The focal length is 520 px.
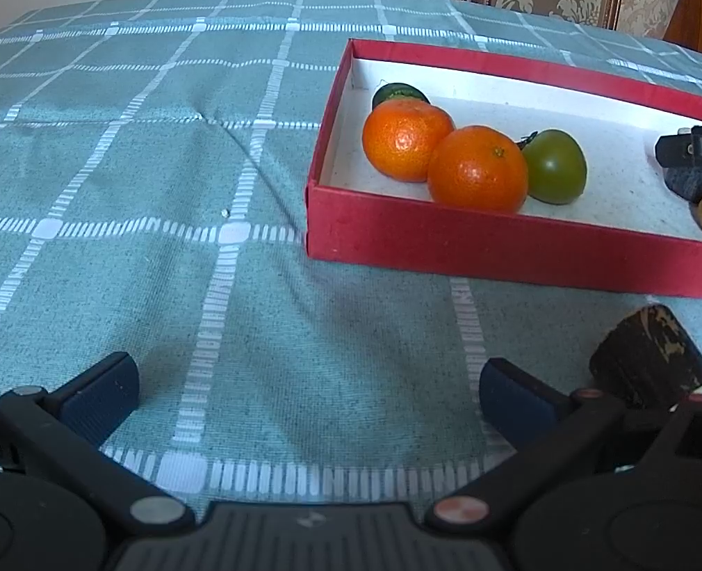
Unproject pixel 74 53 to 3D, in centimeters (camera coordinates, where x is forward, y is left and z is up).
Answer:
(37.4, 24.2, 20.1)

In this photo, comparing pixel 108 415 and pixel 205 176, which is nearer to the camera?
pixel 108 415

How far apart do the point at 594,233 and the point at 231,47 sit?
33.2cm

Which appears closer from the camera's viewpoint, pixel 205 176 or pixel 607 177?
pixel 205 176

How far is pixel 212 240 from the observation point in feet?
0.663

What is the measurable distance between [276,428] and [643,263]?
0.147 metres

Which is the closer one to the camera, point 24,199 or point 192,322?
point 192,322

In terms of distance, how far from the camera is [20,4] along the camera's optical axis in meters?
0.617

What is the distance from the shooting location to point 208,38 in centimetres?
40.0

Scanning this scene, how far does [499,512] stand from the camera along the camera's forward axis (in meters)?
0.064

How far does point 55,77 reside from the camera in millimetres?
327

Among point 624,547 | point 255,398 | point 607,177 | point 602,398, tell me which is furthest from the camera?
point 607,177

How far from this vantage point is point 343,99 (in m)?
0.271

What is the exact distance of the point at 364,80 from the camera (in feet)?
1.042

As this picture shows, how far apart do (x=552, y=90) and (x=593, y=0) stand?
73.7cm

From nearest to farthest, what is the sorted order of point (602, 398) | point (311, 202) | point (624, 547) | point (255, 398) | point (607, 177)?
point (624, 547), point (602, 398), point (255, 398), point (311, 202), point (607, 177)

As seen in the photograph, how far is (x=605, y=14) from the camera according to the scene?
2.777ft

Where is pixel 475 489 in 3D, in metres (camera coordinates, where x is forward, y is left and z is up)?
(0.070, -0.018, -0.030)

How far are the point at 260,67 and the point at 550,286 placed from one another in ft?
0.876

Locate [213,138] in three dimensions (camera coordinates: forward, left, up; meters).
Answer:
(0.263, 0.073, 0.078)

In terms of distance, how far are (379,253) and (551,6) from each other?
0.869 m

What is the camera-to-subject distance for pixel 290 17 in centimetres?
46.4

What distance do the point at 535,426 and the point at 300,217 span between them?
0.452 feet
